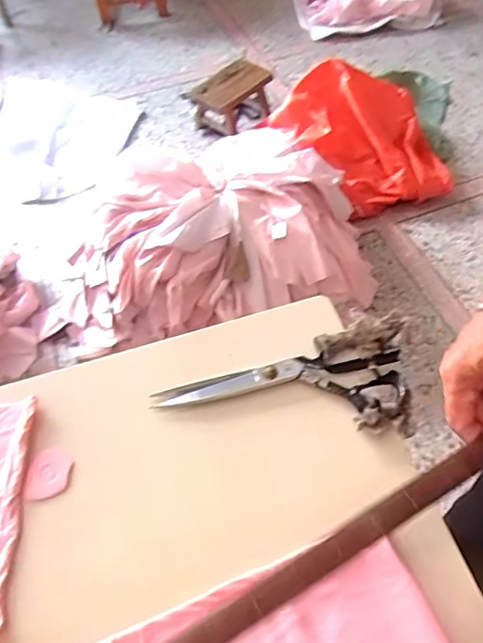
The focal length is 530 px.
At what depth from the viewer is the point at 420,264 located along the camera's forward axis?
4.539 ft

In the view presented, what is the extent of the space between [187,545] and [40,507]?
0.125 m

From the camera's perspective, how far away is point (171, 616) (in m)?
0.396

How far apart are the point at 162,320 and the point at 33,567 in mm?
746

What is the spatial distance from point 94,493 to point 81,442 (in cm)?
4.5

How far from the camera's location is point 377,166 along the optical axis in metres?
1.490

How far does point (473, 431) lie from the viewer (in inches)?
16.81

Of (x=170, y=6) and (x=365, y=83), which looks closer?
(x=365, y=83)

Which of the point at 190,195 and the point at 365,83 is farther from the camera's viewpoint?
the point at 365,83

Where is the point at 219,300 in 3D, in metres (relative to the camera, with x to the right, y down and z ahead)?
(-0.048, -0.047, 1.147)

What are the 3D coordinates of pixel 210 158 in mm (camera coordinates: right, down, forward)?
(-69, -367, 1185)

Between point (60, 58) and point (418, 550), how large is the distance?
2.106 metres

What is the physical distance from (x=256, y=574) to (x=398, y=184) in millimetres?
1253

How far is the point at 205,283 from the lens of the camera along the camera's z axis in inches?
44.70

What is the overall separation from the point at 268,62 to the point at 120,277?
4.170 feet

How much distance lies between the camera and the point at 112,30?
2.176 meters

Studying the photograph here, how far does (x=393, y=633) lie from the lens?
384 mm

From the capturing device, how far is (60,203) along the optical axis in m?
1.597

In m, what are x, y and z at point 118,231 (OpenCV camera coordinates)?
(-0.263, -0.194, 1.144)

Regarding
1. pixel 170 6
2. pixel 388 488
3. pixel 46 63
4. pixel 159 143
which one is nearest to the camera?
pixel 388 488

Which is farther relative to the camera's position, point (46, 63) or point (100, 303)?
point (46, 63)

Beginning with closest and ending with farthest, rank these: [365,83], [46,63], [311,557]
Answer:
[311,557] < [365,83] < [46,63]

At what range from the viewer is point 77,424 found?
49.0 cm
